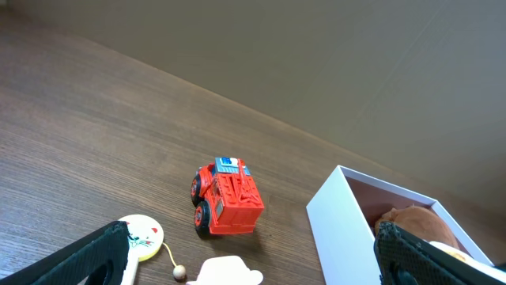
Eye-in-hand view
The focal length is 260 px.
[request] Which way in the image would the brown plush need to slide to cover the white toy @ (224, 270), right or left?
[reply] Left.
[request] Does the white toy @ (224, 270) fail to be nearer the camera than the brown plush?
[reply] No.
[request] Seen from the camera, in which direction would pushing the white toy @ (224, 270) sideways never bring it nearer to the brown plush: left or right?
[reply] Left.
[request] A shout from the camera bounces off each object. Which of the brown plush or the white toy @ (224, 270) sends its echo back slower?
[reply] The brown plush.
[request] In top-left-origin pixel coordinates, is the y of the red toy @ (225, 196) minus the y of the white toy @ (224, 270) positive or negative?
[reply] Negative.
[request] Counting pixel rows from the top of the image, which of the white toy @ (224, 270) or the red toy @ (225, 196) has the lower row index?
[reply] The red toy.
